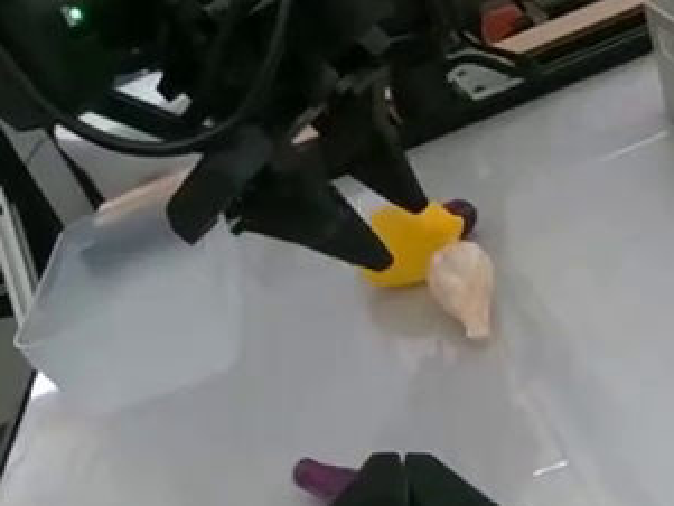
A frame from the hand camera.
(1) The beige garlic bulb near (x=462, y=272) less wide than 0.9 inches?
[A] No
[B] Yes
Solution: [A]
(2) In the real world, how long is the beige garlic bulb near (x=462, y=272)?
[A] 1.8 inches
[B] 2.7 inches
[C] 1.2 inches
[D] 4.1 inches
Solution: [A]
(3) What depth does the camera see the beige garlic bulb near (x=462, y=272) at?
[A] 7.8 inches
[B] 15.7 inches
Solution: [B]
